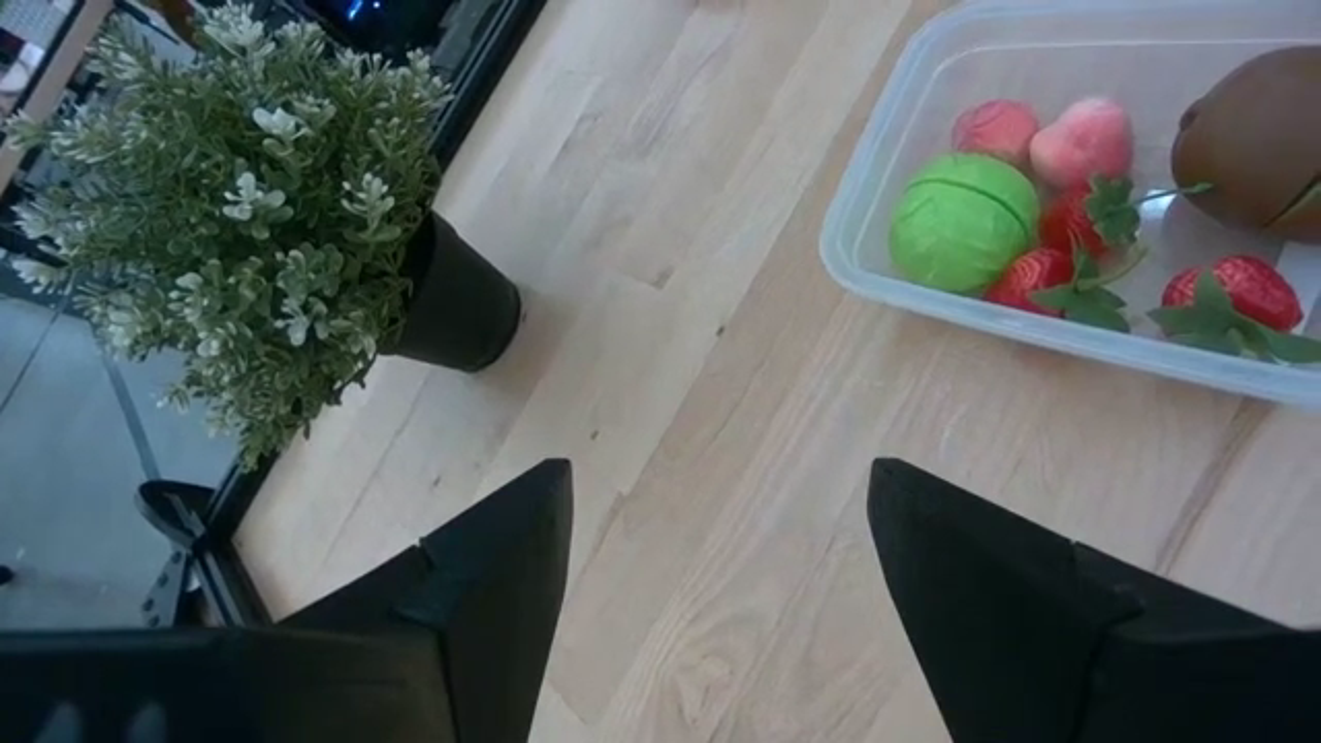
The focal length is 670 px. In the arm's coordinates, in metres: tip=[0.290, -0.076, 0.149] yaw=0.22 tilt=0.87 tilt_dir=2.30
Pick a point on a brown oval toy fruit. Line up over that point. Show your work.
Brown oval toy fruit: at (1249, 131)
Where the gripper would land: (926, 577)
Offset right in the image ≈ 0.114 m
Offset up in the image ≈ 0.113 m
Image right, in the arm's axes = (cos(yaw), sin(yaw)) = (cos(0.22), sin(0.22)) = (0.976, 0.218)
Image up, in the arm's axes = (-sin(yaw), cos(yaw)) = (-0.218, 0.976)
Move = offset right * image right + offset up * image up = 0.114 * (0.976, 0.218) + 0.113 * (-0.218, 0.976) = (0.087, 0.135) m
Target = tip + move = (0.290, -0.076) + (0.087, 0.135) = (0.377, 0.059) m
Length of the move = sqrt(0.087^2 + 0.135^2) = 0.161 m
Lined up to begin with (within 0.02 m)? 0.161 >= 0.02, so no
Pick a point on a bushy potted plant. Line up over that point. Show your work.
Bushy potted plant: at (244, 238)
Where the gripper would land: (926, 577)
Offset right in the image ≈ -0.209 m
Offset up in the image ≈ 0.127 m
Image right, in the arm's axes = (cos(yaw), sin(yaw)) = (cos(0.22), sin(0.22)) = (0.976, 0.218)
Image up, in the arm's axes = (-sin(yaw), cos(yaw)) = (-0.218, 0.976)
Move = offset right * image right + offset up * image up = -0.209 * (0.976, 0.218) + 0.127 * (-0.218, 0.976) = (-0.232, 0.078) m
Target = tip + move = (0.290, -0.076) + (-0.232, 0.078) = (0.058, 0.002) m
Length of the move = sqrt((-0.232)^2 + 0.078^2) = 0.245 m
Lined up to begin with (within 0.02 m)? 0.245 >= 0.02, so no
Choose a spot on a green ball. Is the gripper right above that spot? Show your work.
Green ball: at (971, 207)
Where the gripper would land: (926, 577)
Offset right in the image ≈ 0.040 m
Offset up in the image ≈ 0.119 m
Image right, in the arm's axes = (cos(yaw), sin(yaw)) = (cos(0.22), sin(0.22)) = (0.976, 0.218)
Image up, in the arm's axes = (-sin(yaw), cos(yaw)) = (-0.218, 0.976)
Move = offset right * image right + offset up * image up = 0.040 * (0.976, 0.218) + 0.119 * (-0.218, 0.976) = (0.013, 0.125) m
Target = tip + move = (0.290, -0.076) + (0.013, 0.125) = (0.303, 0.049) m
Length of the move = sqrt(0.013^2 + 0.125^2) = 0.126 m
Lined up (within 0.02 m)? 0.126 >= 0.02, so no
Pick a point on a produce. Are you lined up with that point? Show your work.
Produce: at (1080, 147)
Where the gripper would land: (926, 577)
Offset right in the image ≈ 0.077 m
Offset up in the image ≈ 0.139 m
Image right, in the arm's axes = (cos(yaw), sin(yaw)) = (cos(0.22), sin(0.22)) = (0.976, 0.218)
Image up, in the arm's axes = (-sin(yaw), cos(yaw)) = (-0.218, 0.976)
Move = offset right * image right + offset up * image up = 0.077 * (0.976, 0.218) + 0.139 * (-0.218, 0.976) = (0.045, 0.152) m
Target = tip + move = (0.290, -0.076) + (0.045, 0.152) = (0.335, 0.076) m
Length of the move = sqrt(0.045^2 + 0.152^2) = 0.159 m
Lined up (within 0.02 m)? 0.159 >= 0.02, so no
